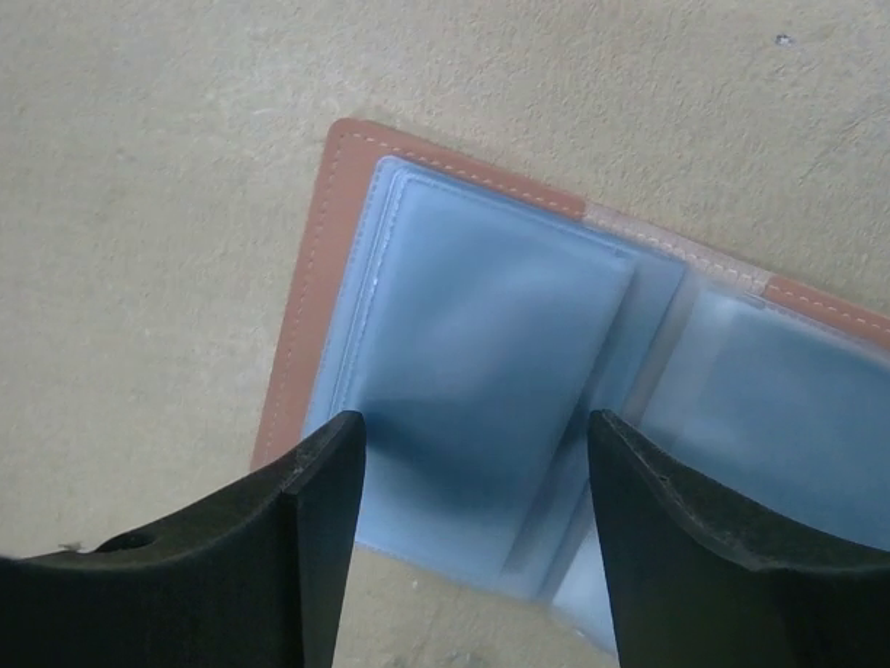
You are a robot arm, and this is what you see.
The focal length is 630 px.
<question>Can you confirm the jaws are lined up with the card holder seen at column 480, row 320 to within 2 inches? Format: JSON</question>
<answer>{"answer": true}</answer>
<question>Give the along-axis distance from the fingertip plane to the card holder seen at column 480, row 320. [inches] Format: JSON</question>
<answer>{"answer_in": 0.6}</answer>
